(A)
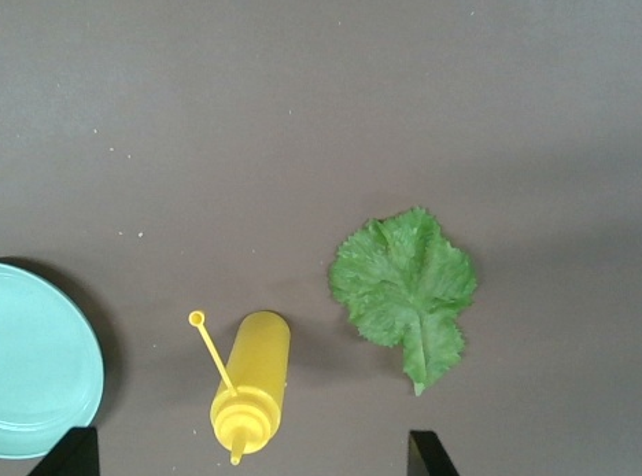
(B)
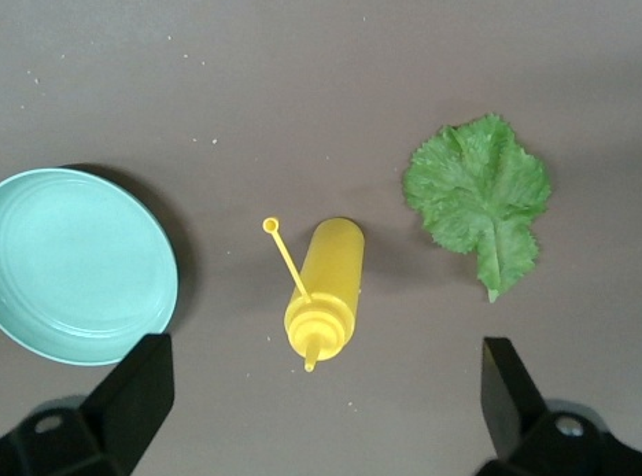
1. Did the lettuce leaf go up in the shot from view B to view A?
no
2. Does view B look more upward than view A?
no
